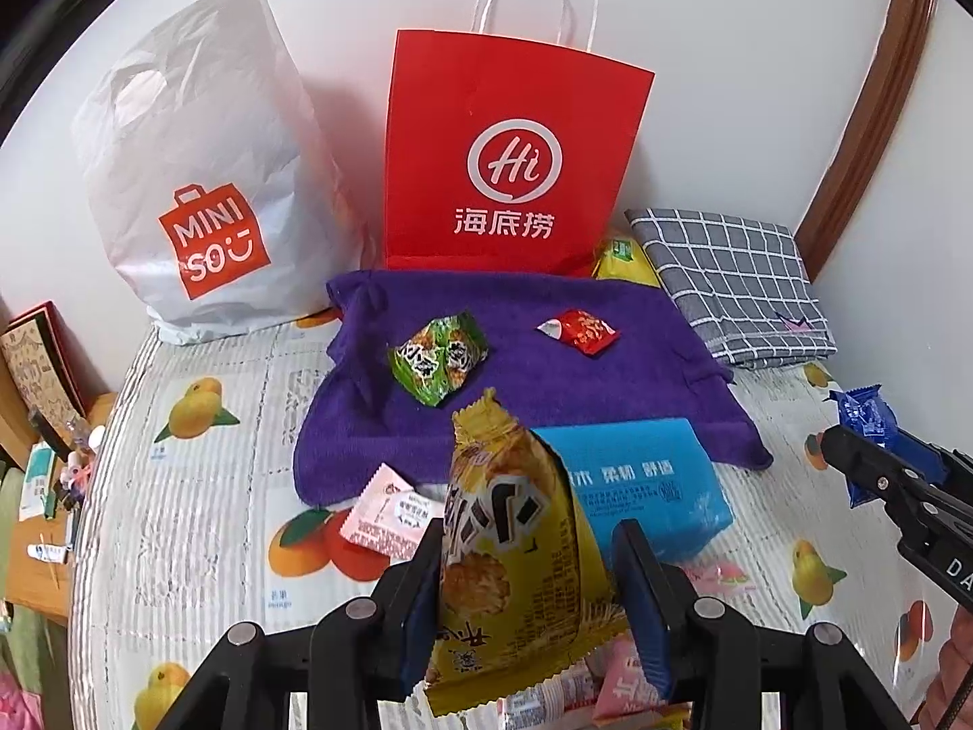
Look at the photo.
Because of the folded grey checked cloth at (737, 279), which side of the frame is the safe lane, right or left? Left.
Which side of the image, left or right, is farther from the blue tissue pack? Left.
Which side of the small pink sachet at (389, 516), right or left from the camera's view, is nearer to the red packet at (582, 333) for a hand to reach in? Right.
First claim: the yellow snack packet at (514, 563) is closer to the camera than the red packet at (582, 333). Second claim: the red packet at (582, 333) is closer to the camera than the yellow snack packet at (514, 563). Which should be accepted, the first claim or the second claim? The first claim.
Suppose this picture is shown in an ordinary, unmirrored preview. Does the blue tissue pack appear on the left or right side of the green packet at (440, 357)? Right.
